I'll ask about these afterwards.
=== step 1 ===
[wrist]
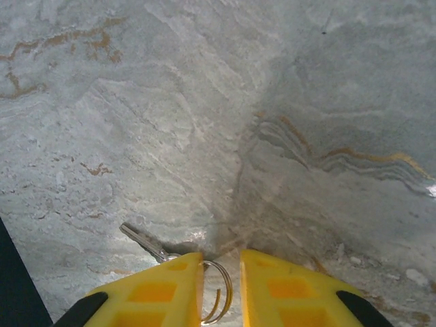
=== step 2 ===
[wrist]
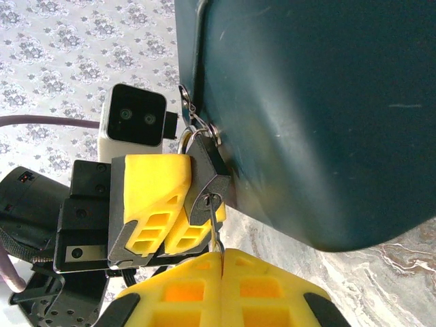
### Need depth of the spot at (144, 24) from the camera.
66.9 cm.

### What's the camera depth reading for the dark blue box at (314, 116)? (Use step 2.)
5.2 cm.

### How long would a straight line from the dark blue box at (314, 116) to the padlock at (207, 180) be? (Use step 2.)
6.4 cm.

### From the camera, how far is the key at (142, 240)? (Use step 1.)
10.9 cm.

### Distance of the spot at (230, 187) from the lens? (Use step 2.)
12.9 cm.

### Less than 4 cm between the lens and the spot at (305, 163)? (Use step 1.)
No.

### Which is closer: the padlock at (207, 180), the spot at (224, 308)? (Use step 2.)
The spot at (224, 308).

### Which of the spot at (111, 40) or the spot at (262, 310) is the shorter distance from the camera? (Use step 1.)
The spot at (262, 310).

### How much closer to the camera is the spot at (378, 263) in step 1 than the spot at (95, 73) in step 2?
56.7 cm.

